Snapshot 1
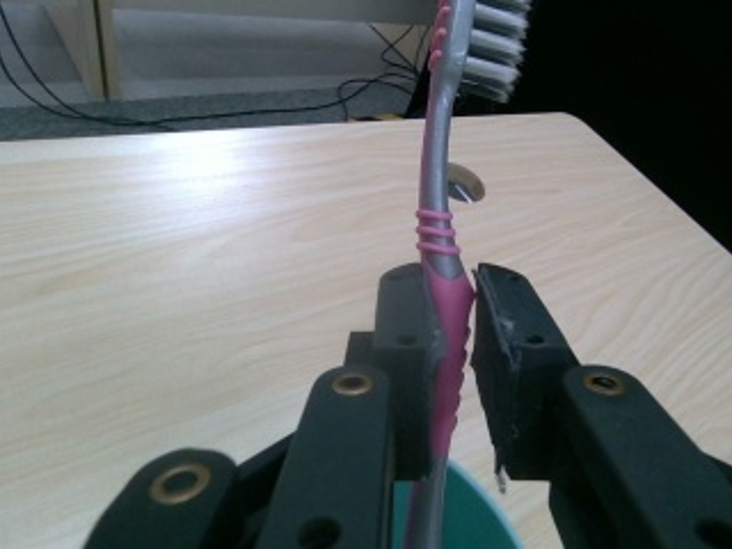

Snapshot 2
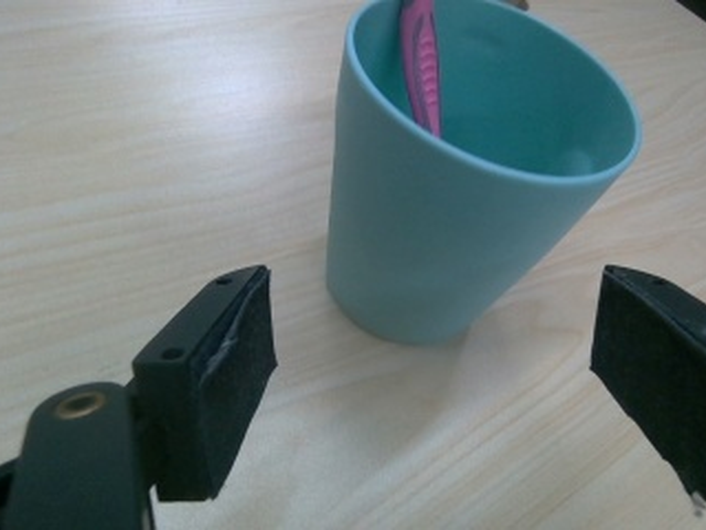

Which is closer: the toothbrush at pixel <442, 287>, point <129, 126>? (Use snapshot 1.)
The toothbrush at pixel <442, 287>, it seems.
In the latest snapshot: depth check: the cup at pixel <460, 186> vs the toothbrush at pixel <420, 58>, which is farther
I'd go with the toothbrush.
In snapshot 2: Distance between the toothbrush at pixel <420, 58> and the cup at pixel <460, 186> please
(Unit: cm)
That's roughly 6.1 centimeters.
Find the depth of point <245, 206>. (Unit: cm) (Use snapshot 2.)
21.5 centimeters.
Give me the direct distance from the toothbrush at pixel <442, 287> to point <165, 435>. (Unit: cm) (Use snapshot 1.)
About 16.9 centimeters.
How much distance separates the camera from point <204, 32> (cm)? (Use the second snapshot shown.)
Point <204, 32> sits about 28.5 centimeters away.
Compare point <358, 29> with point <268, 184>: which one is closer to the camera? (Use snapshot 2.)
Point <358, 29> is in front.
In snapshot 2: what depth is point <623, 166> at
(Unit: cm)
Its depth is about 11.4 centimeters.
